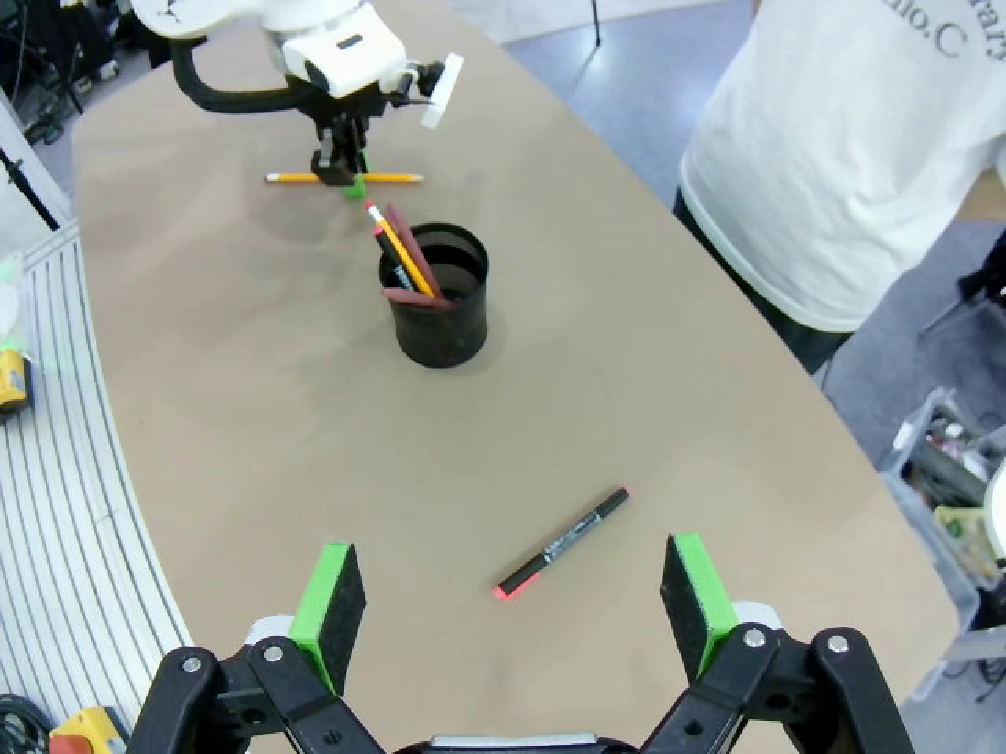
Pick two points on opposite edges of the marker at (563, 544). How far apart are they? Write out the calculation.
Actual size ≈ 13.4 cm
Edge pixels: (497, 598), (630, 492)
Size in the image = √((630 − 497)² + (598 − 492)²) = 170 px
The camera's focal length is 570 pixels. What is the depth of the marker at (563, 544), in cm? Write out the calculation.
Distance from the camera = focal length × actual size / size in the image = 570 × 13.4 / 170 = 44.9 cm
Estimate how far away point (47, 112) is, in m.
1.960
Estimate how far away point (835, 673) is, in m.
0.077
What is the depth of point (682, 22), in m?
2.351
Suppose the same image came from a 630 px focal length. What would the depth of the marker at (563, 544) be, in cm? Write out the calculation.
Distance from the camera = focal length × actual size / size in the image = 630 × 13.4 / 170 = 49.7 cm
